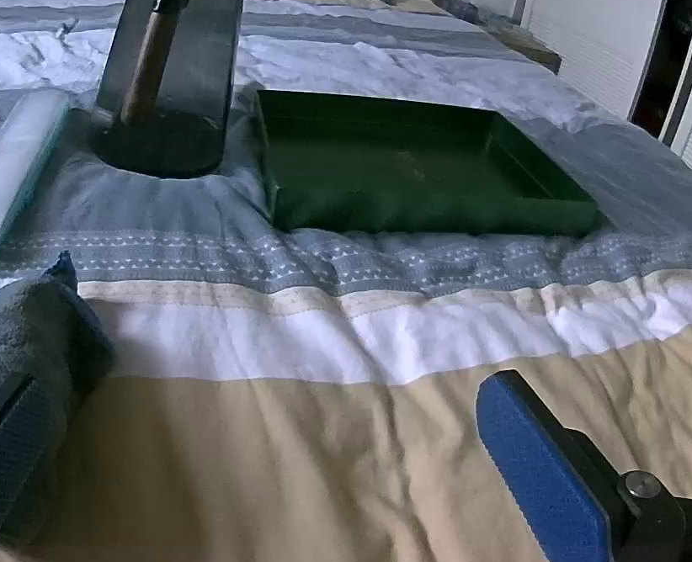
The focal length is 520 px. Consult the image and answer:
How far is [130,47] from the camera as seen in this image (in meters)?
0.39

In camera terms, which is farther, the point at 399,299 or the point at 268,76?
the point at 268,76

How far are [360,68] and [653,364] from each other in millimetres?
608

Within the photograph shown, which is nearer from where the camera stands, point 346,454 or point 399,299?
point 346,454

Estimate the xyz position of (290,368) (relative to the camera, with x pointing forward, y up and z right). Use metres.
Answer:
(0.304, -0.052, -0.031)

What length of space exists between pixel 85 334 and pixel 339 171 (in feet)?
1.00

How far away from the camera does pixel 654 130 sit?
1.57m

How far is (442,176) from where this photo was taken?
1.749ft

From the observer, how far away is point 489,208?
1.490ft

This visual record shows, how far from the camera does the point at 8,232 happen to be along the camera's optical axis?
333 mm

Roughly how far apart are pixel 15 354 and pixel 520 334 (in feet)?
1.05

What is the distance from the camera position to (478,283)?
405 mm

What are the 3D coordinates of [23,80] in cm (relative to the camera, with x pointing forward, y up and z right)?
(55.4, 25.8, -41.7)

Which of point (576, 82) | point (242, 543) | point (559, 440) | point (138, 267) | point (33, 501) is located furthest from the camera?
point (576, 82)

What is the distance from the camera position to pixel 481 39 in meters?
1.16

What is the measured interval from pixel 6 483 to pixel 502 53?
47.61 inches

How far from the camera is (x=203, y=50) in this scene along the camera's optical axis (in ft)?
1.36

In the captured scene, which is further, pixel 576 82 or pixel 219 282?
pixel 576 82

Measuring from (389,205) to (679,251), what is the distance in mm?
362

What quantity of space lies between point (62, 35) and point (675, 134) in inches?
65.62

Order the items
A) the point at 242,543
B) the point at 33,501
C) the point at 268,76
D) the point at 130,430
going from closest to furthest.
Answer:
the point at 33,501
the point at 242,543
the point at 130,430
the point at 268,76

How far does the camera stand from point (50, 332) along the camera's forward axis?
0.23 metres

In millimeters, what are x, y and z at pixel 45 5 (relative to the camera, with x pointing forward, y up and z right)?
(899, 604, -650)
